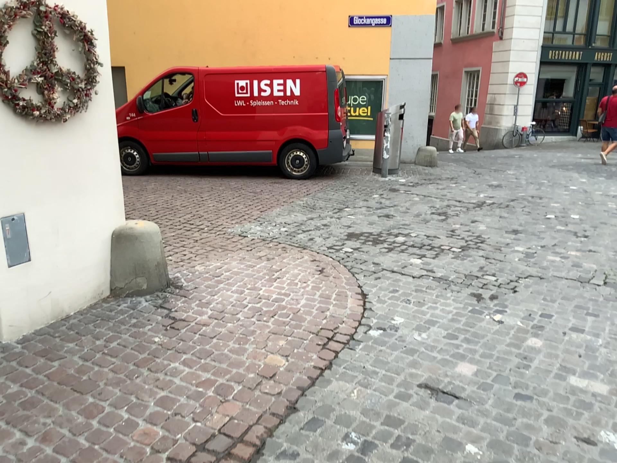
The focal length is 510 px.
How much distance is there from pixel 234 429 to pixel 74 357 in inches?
43.8

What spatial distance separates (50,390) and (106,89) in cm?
192

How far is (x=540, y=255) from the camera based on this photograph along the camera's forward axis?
4656mm

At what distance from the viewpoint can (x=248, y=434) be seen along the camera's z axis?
2268 millimetres

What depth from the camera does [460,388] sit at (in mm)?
2564

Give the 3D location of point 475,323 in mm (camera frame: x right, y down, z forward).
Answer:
(1104, 589, 3293)

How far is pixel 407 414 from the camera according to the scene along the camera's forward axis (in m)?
2.36

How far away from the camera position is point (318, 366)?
2.82 metres

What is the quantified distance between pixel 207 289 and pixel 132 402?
54.2 inches

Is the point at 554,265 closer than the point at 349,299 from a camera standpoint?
No

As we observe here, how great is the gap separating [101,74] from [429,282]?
2798 millimetres

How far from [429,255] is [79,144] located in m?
3.05

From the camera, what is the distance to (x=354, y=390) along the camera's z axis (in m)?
2.58

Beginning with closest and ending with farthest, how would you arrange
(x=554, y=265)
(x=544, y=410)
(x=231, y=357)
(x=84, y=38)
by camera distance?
(x=544, y=410)
(x=231, y=357)
(x=84, y=38)
(x=554, y=265)

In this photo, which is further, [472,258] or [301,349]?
[472,258]

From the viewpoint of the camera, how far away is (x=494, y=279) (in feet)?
13.3

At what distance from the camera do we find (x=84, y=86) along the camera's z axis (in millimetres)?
3195

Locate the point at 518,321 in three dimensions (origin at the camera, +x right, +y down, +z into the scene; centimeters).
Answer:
(139, 58, 332)

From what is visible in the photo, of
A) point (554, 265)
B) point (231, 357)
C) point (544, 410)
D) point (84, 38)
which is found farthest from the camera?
point (554, 265)

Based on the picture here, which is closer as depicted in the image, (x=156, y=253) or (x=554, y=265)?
(x=156, y=253)

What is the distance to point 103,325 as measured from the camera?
3193 millimetres

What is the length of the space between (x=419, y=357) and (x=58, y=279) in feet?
7.44

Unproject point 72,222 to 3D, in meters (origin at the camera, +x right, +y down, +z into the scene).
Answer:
(-1.48, -0.06, 3.27)
